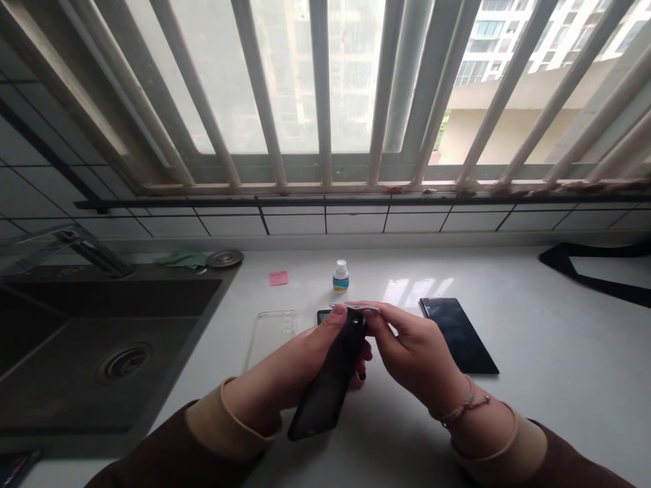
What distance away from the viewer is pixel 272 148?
0.428 meters

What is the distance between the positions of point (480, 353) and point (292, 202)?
19.86 inches

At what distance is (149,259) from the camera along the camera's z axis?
0.595m

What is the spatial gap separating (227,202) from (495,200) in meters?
0.611

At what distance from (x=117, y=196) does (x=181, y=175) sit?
0.153 metres

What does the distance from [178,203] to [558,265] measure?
35.99 inches

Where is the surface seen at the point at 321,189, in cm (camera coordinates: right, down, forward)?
(-0.7, -15.9, 48.3)

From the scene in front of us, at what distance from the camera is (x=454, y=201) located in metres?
0.491

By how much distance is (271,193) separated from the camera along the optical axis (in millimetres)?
489

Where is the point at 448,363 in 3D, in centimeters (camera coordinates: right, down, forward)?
(12.6, 16.2, 21.5)

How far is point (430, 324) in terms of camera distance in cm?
23.4

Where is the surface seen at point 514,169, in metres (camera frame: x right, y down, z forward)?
(0.407, -0.215, 0.449)

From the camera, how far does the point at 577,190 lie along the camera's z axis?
0.457 m

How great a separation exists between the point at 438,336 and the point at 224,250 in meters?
0.532

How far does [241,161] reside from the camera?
0.459 metres

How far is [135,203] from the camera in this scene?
0.509 metres

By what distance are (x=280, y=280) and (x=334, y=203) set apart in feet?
0.870

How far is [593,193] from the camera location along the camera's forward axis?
0.464 meters
